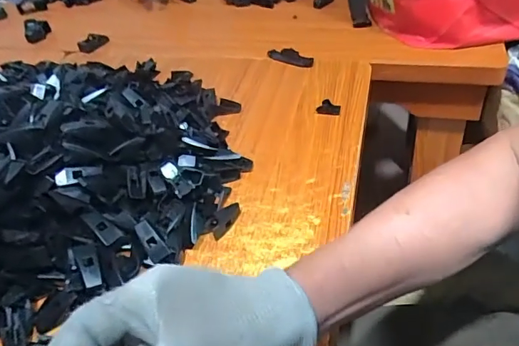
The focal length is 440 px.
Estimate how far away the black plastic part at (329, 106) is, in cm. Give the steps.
Edge pixels: (316, 108), (340, 110)
True span ≈ 3.2 cm
Span in pixels = √((340 − 316)² + (110 − 108)²) = 24 px
Depth = focal length × true span / span in pixels = 440 × 3.2 / 24 = 58.7 cm
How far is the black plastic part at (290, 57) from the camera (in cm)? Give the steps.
Edge pixels: (267, 52), (313, 64)
True span ≈ 7.2 cm
Span in pixels = √((313 − 267)² + (64 − 52)²) = 48 px
Depth = focal length × true span / span in pixels = 440 × 7.2 / 48 = 66.0 cm
